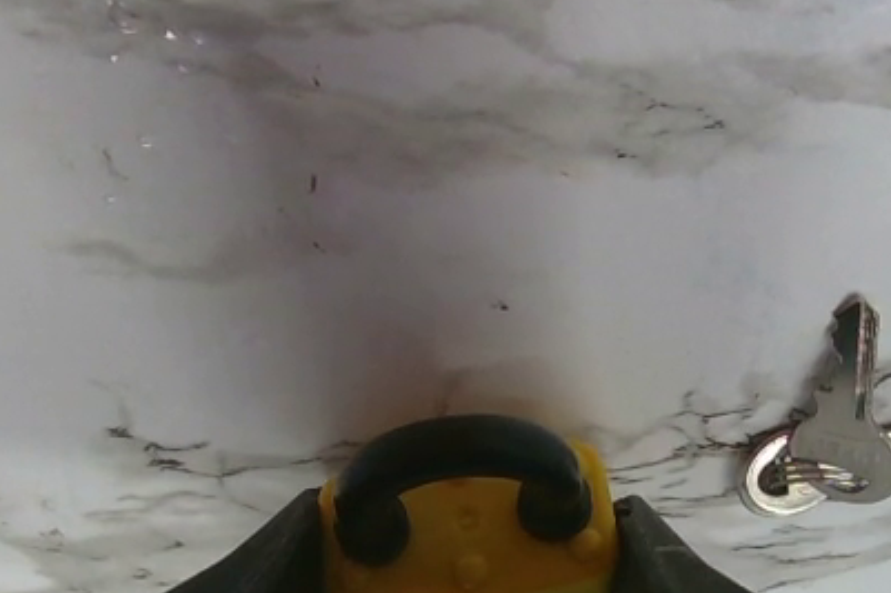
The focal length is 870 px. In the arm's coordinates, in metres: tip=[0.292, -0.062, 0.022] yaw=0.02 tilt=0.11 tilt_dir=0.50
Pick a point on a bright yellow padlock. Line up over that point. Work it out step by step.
Bright yellow padlock: pixel (472, 529)
Spot straight below the gripper: (477, 511)
Error right in the image ≈ -0.001 m
Error up in the image ≈ 0.016 m, ignoring height (the point only appears below the landing spot because of the viewpoint)
Image right, in the arm's axes = (cos(yaw), sin(yaw)) = (cos(0.02), sin(0.02)) = (1.000, 0.020)
Image up, in the arm's axes = (-sin(yaw), cos(yaw)) = (-0.020, 1.000)
Move = error right × image right + error up × image up = -0.001 × (1.000, 0.020) + 0.016 × (-0.020, 1.000) = (-0.001, 0.016) m
New position = tip + move = (0.292, -0.062) + (-0.001, 0.016) = (0.291, -0.046) m
Length of the move = √((-0.001)² + 0.016²) = 0.016 m
Lined up already (within 0.02 m)? 0.016 < 0.02, so yes
